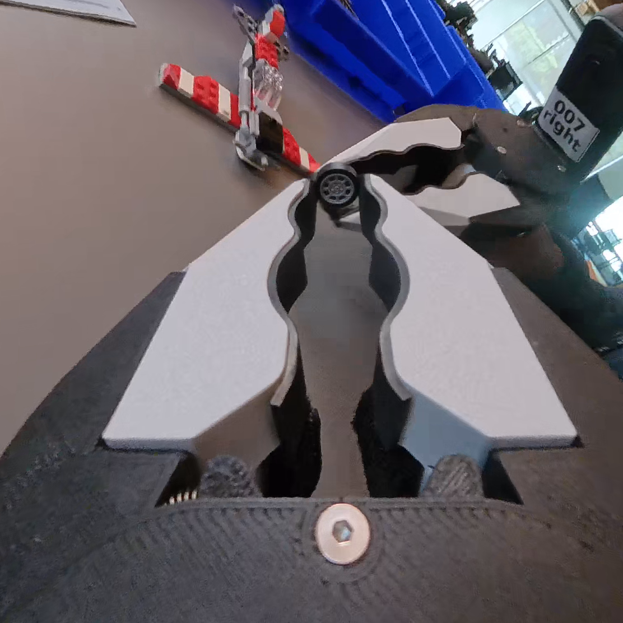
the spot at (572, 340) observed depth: 78 mm
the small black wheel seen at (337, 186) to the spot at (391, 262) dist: 51 mm
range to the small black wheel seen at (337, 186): 139 mm
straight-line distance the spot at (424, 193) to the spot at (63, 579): 195 mm
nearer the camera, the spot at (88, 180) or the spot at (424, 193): The spot at (88, 180)
